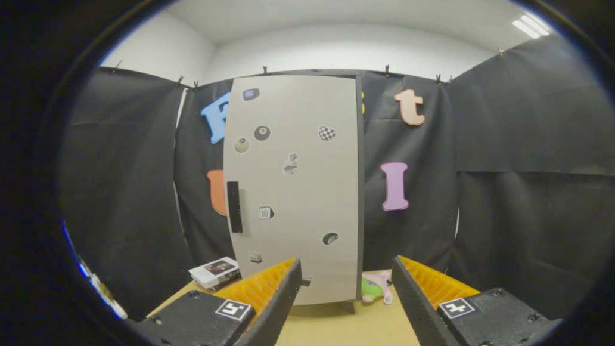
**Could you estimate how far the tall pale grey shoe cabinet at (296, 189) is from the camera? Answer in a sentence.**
From the lens, the tall pale grey shoe cabinet at (296, 189) is about 49.9 centimetres away.

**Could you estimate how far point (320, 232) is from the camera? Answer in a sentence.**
From the lens, point (320, 232) is about 50.1 centimetres away.

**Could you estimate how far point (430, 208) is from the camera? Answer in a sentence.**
From the lens, point (430, 208) is about 99.2 centimetres away.

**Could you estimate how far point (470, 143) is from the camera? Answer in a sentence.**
From the lens, point (470, 143) is about 84.3 centimetres away.

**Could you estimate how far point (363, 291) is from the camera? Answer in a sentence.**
From the lens, point (363, 291) is about 60.9 centimetres away.

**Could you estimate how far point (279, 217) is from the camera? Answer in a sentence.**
From the lens, point (279, 217) is about 49.6 centimetres away.

